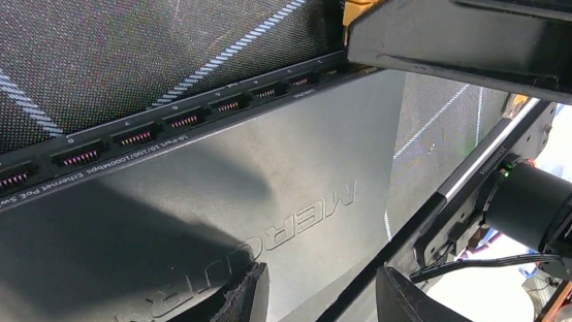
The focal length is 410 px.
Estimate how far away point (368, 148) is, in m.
0.181
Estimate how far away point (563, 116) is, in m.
0.433
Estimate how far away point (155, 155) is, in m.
0.104
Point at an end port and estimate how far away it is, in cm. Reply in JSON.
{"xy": [137, 136], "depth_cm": 10.9}
